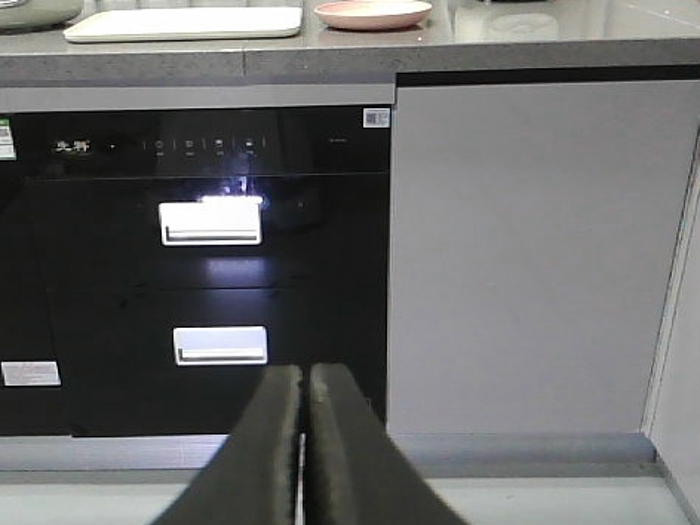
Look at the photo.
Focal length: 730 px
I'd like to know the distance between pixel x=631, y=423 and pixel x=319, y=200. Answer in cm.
around 71.7 cm
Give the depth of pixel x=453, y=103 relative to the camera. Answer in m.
around 1.115 m
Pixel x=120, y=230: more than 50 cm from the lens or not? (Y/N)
Y
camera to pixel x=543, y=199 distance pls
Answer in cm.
around 119.2 cm
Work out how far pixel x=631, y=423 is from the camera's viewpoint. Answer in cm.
around 140.1 cm
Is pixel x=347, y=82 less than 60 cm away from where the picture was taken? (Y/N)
N
